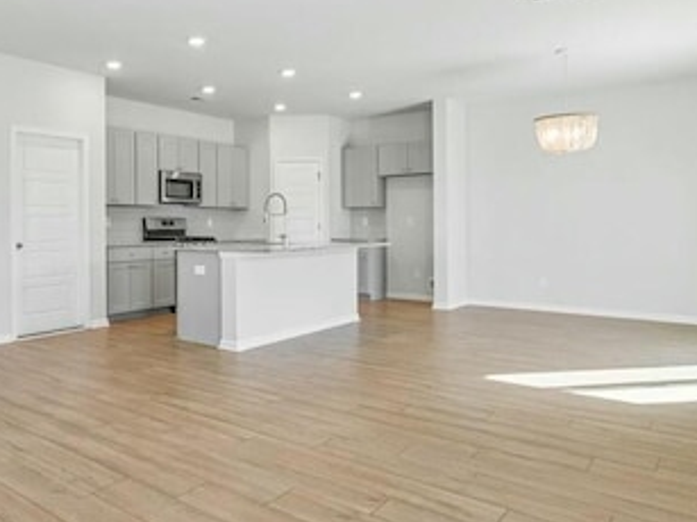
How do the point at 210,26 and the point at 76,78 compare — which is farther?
the point at 76,78

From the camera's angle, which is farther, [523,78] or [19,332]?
[523,78]

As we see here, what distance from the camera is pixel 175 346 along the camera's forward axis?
549cm

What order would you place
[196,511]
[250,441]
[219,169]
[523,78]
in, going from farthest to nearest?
1. [219,169]
2. [523,78]
3. [250,441]
4. [196,511]

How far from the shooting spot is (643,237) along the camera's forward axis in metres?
7.92

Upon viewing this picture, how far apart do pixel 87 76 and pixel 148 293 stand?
106 inches

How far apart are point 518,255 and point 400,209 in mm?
1718

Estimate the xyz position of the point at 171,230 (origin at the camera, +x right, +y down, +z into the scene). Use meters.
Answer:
(-2.40, -0.41, 7.97)

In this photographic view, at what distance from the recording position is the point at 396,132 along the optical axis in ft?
30.8

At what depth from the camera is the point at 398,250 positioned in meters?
9.44

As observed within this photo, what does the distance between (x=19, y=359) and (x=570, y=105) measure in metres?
6.88

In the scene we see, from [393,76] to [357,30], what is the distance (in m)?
1.78

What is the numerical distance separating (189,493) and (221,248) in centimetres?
329

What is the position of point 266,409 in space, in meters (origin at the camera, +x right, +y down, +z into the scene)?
(-0.52, 0.89, 3.78)

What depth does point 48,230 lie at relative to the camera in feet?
18.4

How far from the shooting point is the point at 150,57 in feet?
17.8

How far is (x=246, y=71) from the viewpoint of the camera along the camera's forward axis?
616 cm

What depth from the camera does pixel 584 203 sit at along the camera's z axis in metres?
8.19

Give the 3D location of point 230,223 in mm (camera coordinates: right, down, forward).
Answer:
(-1829, -575, 9186)

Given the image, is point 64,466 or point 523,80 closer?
point 64,466

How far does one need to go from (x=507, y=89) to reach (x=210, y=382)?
209 inches

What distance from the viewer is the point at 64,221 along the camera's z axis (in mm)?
5783

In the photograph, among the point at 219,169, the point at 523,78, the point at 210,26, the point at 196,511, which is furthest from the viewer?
the point at 219,169
